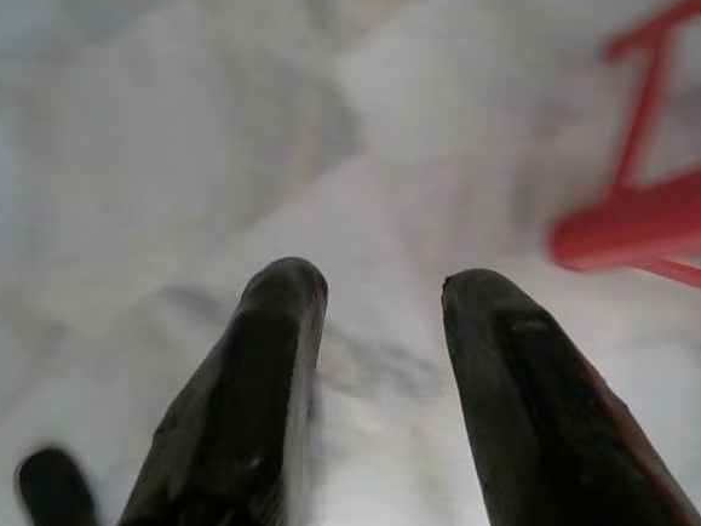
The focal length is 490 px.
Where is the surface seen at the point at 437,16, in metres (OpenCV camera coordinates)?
(0.147, -0.417, 0.818)

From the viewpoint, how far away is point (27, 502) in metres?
0.643

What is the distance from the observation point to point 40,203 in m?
0.803

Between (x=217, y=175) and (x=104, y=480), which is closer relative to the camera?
(x=104, y=480)

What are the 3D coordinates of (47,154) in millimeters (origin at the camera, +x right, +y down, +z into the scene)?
(-499, -179, 814)

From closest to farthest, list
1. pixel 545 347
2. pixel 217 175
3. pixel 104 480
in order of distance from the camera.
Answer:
pixel 545 347 → pixel 104 480 → pixel 217 175

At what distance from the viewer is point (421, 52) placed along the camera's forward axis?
2.666ft

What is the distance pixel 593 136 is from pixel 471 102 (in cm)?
22.4

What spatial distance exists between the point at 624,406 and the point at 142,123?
2.885 ft

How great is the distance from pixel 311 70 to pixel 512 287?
78.1 centimetres

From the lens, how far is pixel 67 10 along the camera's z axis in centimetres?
82.3

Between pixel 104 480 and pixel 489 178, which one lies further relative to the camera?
pixel 489 178

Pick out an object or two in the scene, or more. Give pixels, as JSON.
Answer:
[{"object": "red stool", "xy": [664, 218]}]

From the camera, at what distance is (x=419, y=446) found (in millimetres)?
719

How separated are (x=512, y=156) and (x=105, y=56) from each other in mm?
704

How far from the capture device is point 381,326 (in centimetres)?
71.7

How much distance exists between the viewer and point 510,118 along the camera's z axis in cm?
82.7

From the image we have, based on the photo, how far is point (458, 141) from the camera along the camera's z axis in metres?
0.808
